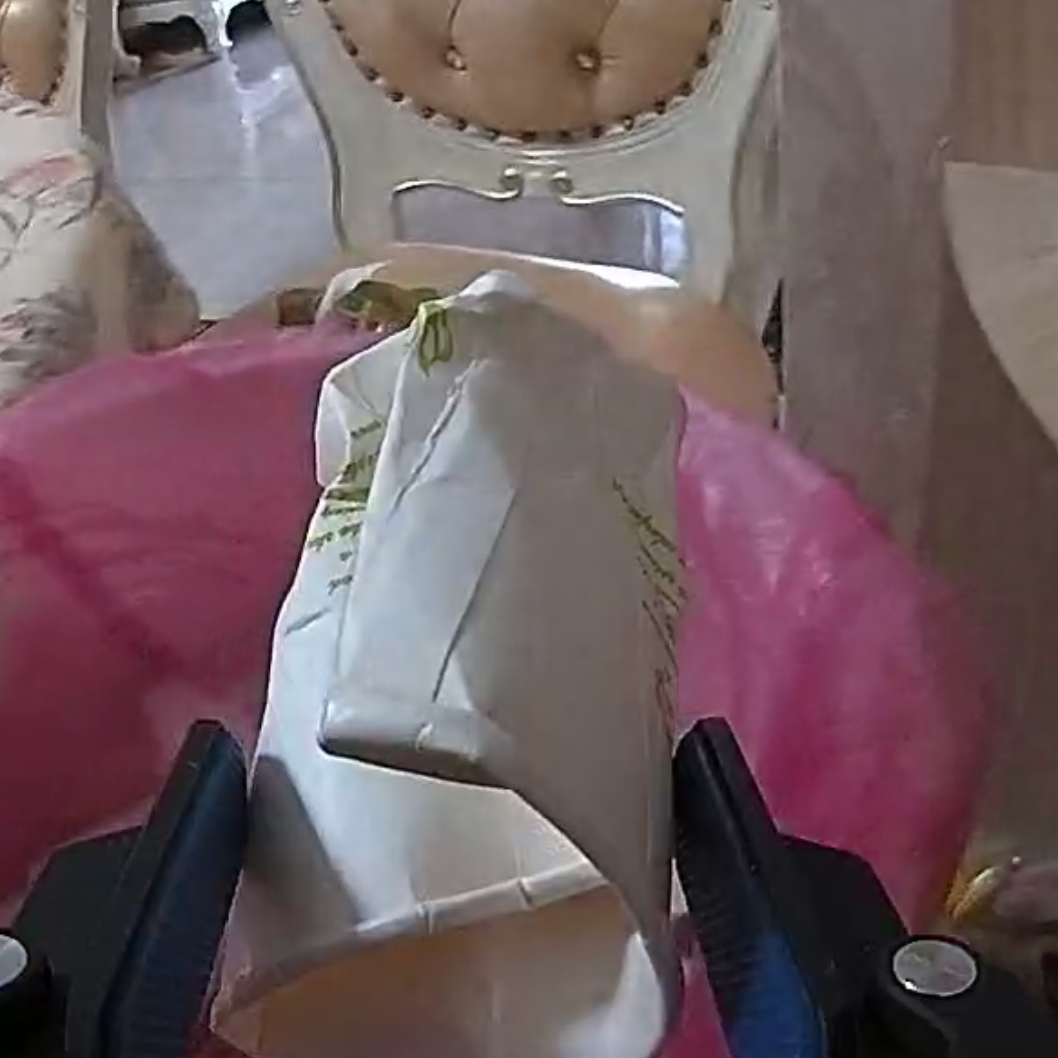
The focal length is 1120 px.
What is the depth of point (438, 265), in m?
0.934
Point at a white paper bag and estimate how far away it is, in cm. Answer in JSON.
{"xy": [450, 906], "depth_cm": 10.0}
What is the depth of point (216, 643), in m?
0.289
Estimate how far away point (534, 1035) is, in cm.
10.2
